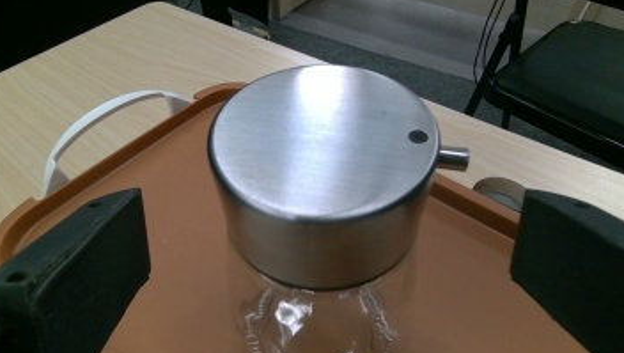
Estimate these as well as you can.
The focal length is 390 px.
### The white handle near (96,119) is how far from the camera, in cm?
That's 20.5 cm.

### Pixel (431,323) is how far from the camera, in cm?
That's 16.1 cm.

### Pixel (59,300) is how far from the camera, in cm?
That's 5.8 cm.

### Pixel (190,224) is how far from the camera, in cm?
That's 19.4 cm.

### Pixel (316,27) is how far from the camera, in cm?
That's 181.7 cm.

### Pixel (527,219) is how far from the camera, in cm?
That's 9.0 cm.

